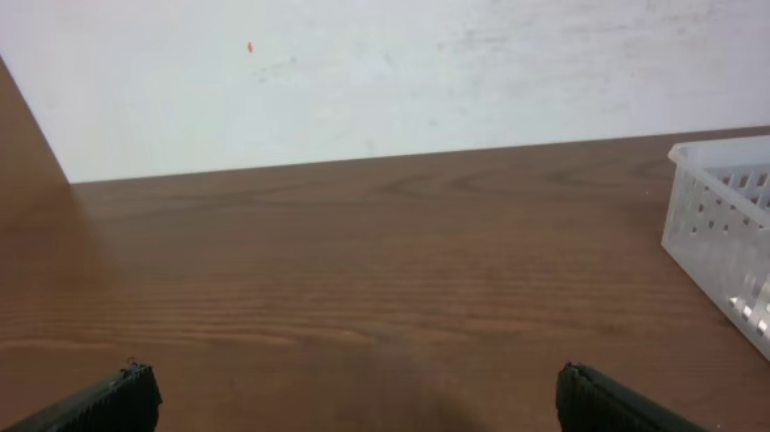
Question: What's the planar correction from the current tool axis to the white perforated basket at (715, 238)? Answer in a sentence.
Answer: The alignment correction needed for the white perforated basket at (715, 238) in the tool frame is 25.5 centimetres to the right and 5.9 centimetres down.

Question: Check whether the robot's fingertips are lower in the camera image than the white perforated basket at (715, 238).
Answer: Yes.

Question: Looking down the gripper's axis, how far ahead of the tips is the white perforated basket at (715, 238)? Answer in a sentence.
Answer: In the pointing direction, the distance still to close between the jaws and the white perforated basket at (715, 238) is 19.5 centimetres.

